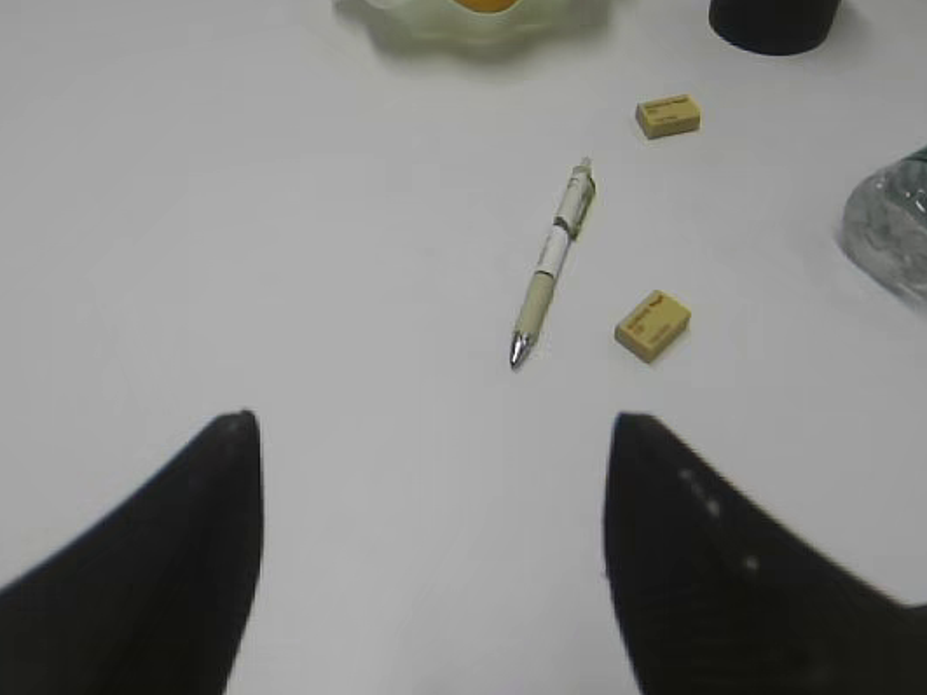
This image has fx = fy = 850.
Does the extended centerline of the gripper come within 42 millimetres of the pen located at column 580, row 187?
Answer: No.
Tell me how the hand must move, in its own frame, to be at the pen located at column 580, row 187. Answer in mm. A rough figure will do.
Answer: Right 84 millimetres / down 59 millimetres / forward 343 millimetres.
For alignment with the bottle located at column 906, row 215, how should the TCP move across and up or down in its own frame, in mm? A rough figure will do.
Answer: Right 215 millimetres / down 49 millimetres.
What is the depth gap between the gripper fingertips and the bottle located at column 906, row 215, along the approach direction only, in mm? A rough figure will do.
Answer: 266 millimetres.
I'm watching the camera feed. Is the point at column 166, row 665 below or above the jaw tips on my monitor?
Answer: Below.
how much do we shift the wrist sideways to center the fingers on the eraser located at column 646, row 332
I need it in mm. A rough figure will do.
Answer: Right 101 millimetres.
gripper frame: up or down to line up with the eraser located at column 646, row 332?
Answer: Down.
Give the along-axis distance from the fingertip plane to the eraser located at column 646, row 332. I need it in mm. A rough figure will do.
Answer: 252 millimetres.
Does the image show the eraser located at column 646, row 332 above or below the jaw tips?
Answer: Above.
